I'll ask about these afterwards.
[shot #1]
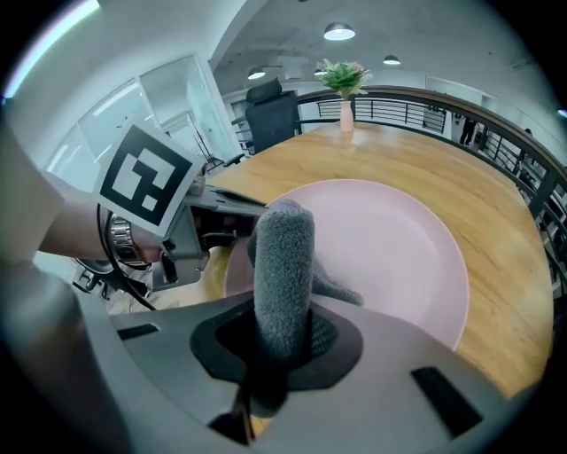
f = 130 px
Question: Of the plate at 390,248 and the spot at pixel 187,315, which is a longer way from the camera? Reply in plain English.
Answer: Farther: the plate at 390,248

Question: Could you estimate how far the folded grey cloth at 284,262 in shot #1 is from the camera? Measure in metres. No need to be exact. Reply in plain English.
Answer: 0.06 m from the camera.

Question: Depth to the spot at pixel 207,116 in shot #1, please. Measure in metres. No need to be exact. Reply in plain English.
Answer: The camera is 2.12 m from the spot at pixel 207,116 in shot #1.

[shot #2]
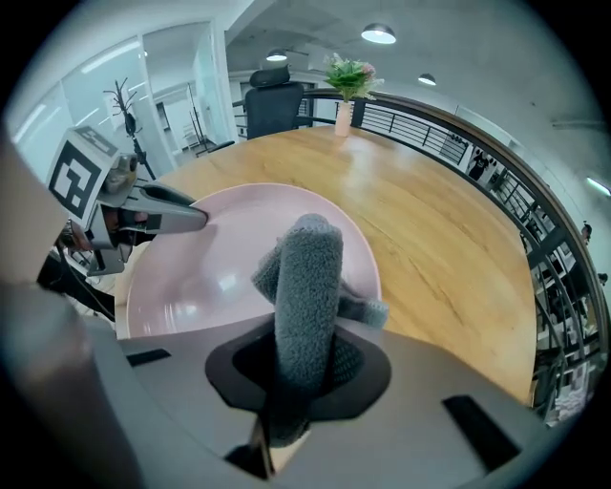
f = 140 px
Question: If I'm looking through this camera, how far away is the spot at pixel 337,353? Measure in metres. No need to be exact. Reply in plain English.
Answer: It's roughly 0.06 m from the lens.

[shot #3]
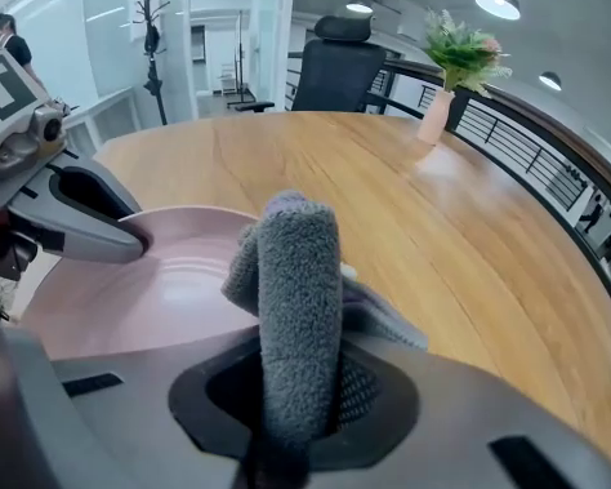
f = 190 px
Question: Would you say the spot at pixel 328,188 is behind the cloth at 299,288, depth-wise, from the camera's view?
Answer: yes

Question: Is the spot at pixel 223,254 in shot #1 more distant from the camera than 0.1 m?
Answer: yes

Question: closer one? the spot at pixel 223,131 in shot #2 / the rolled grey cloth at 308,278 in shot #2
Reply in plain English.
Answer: The nearer one is the rolled grey cloth at 308,278 in shot #2.

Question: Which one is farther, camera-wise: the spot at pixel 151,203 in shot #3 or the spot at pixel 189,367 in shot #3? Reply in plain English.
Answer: the spot at pixel 151,203 in shot #3

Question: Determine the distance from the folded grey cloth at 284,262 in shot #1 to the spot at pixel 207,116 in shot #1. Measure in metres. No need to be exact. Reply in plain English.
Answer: ~3.47 m

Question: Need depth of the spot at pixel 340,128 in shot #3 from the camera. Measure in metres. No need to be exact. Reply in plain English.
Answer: Estimated at 0.37 m.

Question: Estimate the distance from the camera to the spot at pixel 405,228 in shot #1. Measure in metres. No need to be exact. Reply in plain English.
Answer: Looks like 0.13 m.

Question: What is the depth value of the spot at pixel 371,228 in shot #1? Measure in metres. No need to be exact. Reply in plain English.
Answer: The depth is 0.15 m.

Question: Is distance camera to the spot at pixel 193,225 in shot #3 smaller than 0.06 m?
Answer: no

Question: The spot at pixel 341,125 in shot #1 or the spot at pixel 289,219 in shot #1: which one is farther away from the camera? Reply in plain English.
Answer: The spot at pixel 341,125 in shot #1 is further away.

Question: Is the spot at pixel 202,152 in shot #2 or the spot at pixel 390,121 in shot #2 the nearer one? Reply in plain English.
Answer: That's the spot at pixel 202,152 in shot #2.

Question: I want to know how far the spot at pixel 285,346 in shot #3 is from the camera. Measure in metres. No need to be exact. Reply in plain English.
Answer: The depth is 0.06 m.

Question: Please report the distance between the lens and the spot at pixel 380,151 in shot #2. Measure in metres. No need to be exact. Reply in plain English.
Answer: 0.41 m, roughly.

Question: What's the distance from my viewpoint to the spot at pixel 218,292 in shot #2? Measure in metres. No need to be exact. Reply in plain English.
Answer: Estimated at 0.14 m.

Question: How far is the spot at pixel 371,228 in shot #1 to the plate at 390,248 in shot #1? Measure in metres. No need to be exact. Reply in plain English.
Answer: Roughly 0.04 m.

